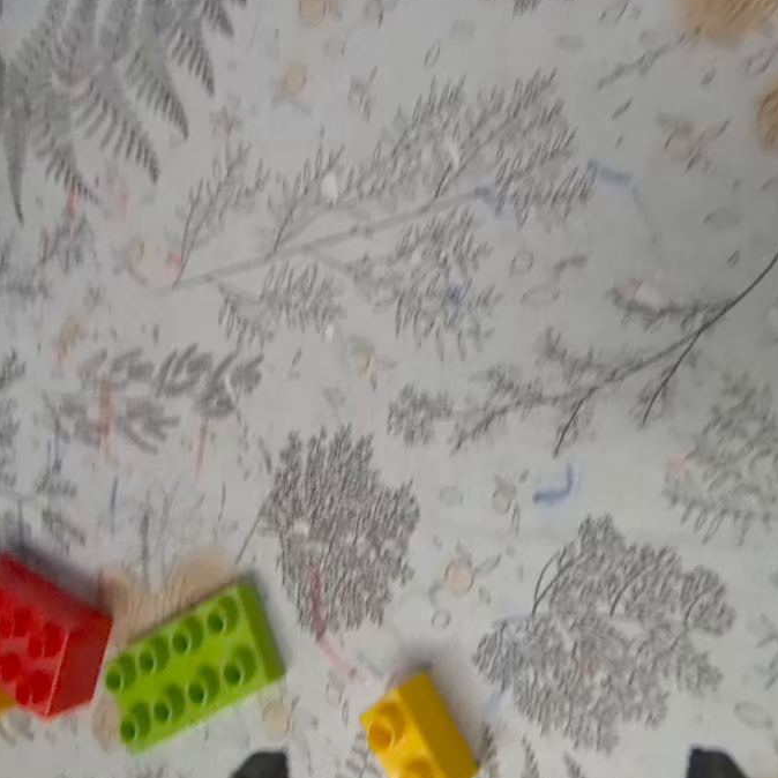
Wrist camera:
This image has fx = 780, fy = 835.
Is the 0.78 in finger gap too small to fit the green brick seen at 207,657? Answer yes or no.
Yes

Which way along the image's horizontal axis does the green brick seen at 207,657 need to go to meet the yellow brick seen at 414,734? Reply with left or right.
right

